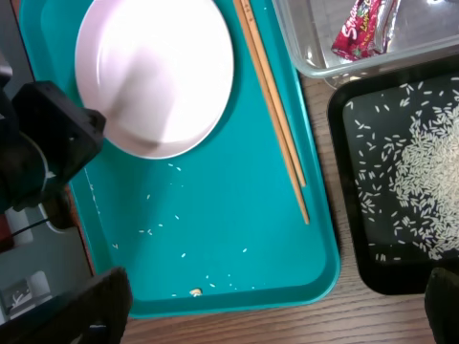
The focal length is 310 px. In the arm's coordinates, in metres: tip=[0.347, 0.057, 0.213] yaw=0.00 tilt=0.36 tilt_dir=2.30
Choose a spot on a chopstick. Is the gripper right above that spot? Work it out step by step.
Chopstick: pixel (265, 84)
Spot straight below the gripper: (331, 171)
Gap right in the picture ≈ -0.065 m
Gap up in the picture ≈ 0.083 m
Picture right, in the arm's axes = (cos(yaw), sin(yaw)) = (cos(0.00), sin(0.00)) = (1.000, 0.000)
Picture up, in the arm's axes = (-sin(yaw), cos(yaw)) = (0.000, 1.000)
Move = gap right * picture right + gap up * picture up = -0.065 * (1.000, 0.000) + 0.083 * (0.000, 1.000) = (-0.065, 0.083) m
New position = tip + move = (0.347, 0.057) + (-0.065, 0.083) = (0.282, 0.140) m
Distance to move = sqrt((-0.065)^2 + 0.083^2) = 0.105 m
Lined up (within 0.02 m)? 0.105 >= 0.02, so no
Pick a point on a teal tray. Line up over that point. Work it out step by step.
Teal tray: pixel (258, 254)
Spot straight below the gripper: (331, 171)
Gap right in the picture ≈ -0.074 m
Gap up in the picture ≈ -0.095 m
Picture right, in the arm's axes = (cos(yaw), sin(yaw)) = (cos(0.00), sin(0.00)) = (1.000, 0.000)
Picture up, in the arm's axes = (-sin(yaw), cos(yaw)) = (0.000, 1.000)
Move = gap right * picture right + gap up * picture up = -0.074 * (1.000, 0.000) + (-0.095) * (0.000, 1.000) = (-0.074, -0.095) m
New position = tip + move = (0.347, 0.057) + (-0.074, -0.095) = (0.273, -0.038) m
Distance to move = sqrt((-0.074)^2 + (-0.095)^2) = 0.120 m
Lined up before moving (within 0.02 m)? 0.120 >= 0.02, so no
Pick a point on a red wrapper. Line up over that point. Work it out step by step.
Red wrapper: pixel (362, 38)
Spot straight below the gripper: (331, 171)
Gap right in the picture ≈ 0.024 m
Gap up in the picture ≈ 0.117 m
Picture right, in the arm's axes = (cos(yaw), sin(yaw)) = (cos(0.00), sin(0.00)) = (1.000, 0.000)
Picture up, in the arm's axes = (-sin(yaw), cos(yaw)) = (0.000, 1.000)
Move = gap right * picture right + gap up * picture up = 0.024 * (1.000, 0.000) + 0.117 * (0.000, 1.000) = (0.024, 0.117) m
New position = tip + move = (0.347, 0.057) + (0.024, 0.117) = (0.371, 0.174) m
Distance to move = sqrt(0.024^2 + 0.117^2) = 0.119 m
Lined up before moving (within 0.02 m)? 0.119 >= 0.02, so no
